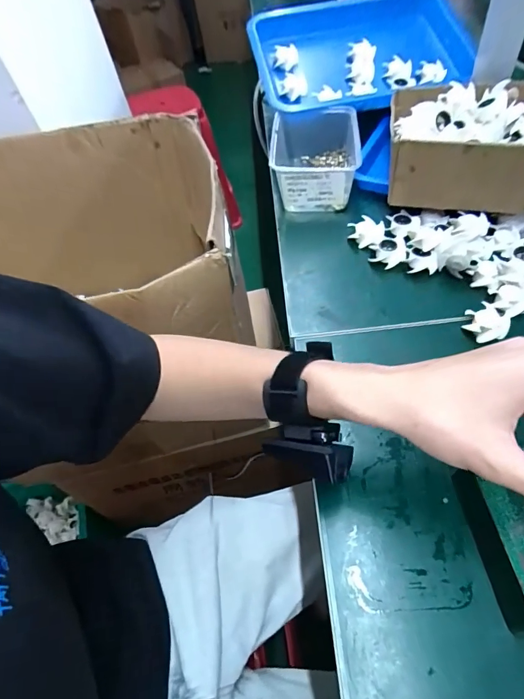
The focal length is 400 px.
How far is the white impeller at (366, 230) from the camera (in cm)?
50.0
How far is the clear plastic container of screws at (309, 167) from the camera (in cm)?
55.4
